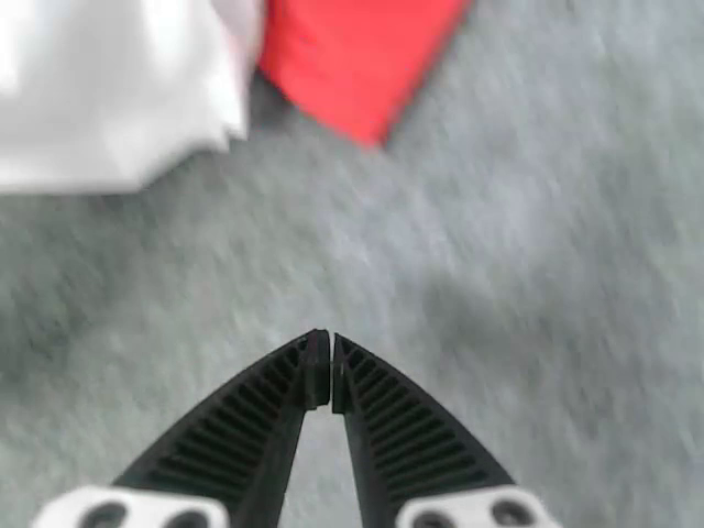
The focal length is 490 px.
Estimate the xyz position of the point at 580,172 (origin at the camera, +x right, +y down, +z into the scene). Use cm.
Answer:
(8.4, -3.6, 19.1)

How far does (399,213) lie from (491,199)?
36 millimetres

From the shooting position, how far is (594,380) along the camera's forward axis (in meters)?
0.207

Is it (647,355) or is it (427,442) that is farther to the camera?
(647,355)

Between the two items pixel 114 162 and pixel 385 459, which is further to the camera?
pixel 114 162

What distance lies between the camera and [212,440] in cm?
9.1

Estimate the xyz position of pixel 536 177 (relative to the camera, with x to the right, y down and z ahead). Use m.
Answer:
(0.066, -0.033, 0.190)

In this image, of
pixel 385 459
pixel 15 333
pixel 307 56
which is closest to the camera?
pixel 385 459

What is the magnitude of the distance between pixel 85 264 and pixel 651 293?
0.724 feet

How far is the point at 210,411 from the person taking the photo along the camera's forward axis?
98mm

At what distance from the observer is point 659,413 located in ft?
0.699

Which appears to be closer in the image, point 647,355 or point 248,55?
point 248,55

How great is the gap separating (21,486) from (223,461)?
6.45 inches

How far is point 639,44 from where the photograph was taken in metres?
0.185

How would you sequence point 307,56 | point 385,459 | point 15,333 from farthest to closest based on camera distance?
point 15,333, point 307,56, point 385,459

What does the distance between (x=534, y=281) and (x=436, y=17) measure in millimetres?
104

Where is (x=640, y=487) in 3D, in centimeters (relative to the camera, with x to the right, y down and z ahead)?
(12.3, 9.8, 21.9)

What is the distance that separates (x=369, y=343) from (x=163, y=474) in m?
0.120

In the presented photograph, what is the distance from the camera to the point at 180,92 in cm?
17.5

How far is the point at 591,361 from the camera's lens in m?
0.206

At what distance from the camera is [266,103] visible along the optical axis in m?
0.178

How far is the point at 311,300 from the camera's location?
192mm

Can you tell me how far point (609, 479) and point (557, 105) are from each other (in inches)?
6.30
